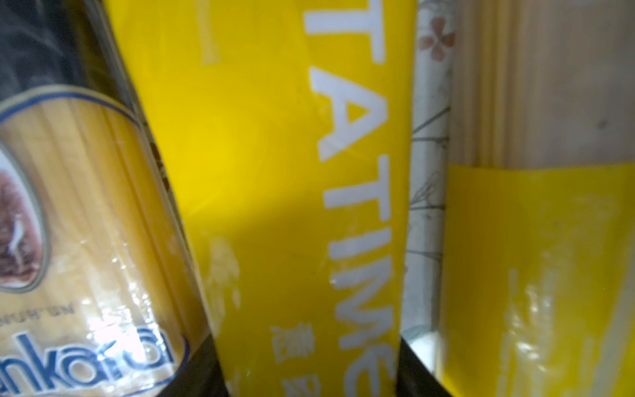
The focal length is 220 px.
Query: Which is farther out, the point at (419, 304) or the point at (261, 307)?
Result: point at (419, 304)
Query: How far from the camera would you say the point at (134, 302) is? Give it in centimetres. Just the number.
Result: 7.3
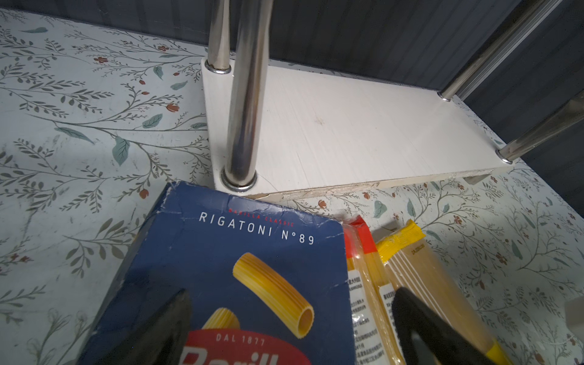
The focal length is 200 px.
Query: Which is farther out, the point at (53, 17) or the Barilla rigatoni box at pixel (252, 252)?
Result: point at (53, 17)
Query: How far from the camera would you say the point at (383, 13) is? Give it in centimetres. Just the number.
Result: 47.5
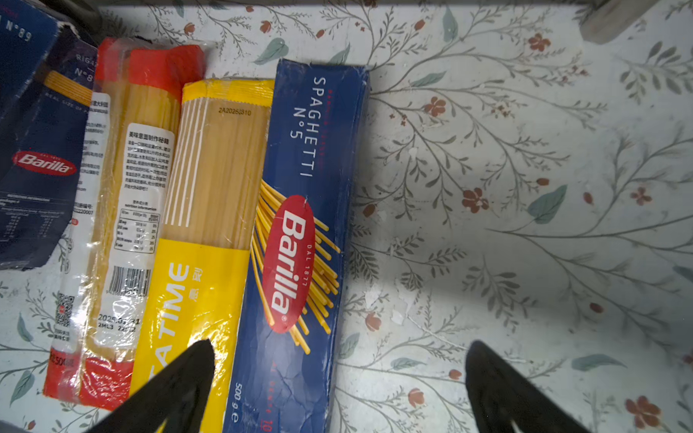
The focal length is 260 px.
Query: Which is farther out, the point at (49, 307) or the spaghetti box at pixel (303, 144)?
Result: point at (49, 307)
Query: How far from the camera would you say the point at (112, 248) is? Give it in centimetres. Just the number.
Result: 19.4
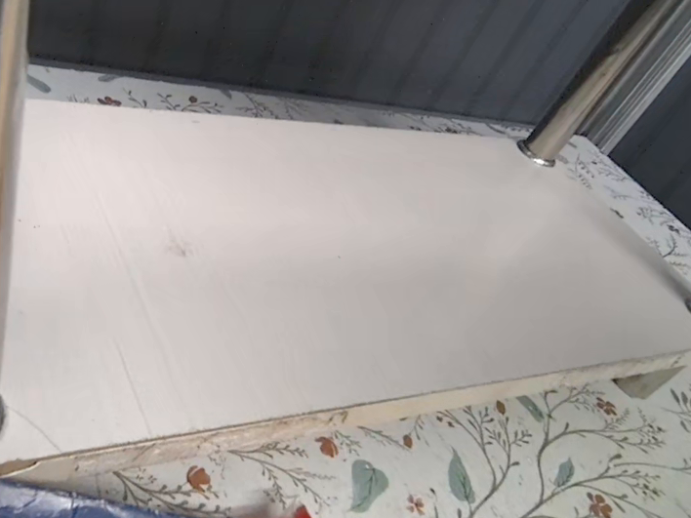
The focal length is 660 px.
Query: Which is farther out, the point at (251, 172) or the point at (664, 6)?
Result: point at (664, 6)
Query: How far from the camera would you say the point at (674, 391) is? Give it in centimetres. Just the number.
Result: 54.9
